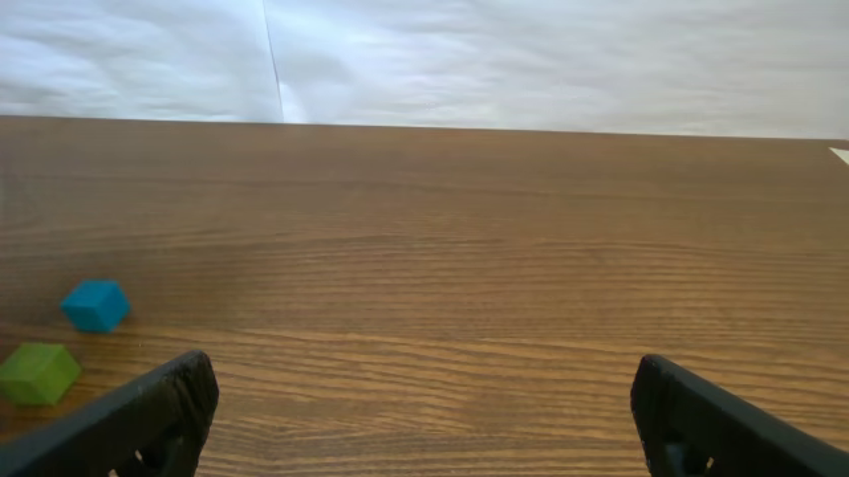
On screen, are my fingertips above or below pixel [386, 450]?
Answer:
above
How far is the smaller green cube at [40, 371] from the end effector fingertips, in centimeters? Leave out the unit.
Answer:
28.2
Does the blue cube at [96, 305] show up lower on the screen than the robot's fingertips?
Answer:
no
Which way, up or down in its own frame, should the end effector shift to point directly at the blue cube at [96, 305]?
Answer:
down
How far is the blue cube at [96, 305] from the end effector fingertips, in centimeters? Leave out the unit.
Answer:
30.6
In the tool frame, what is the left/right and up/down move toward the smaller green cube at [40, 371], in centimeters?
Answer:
23.1 left, 11.6 down
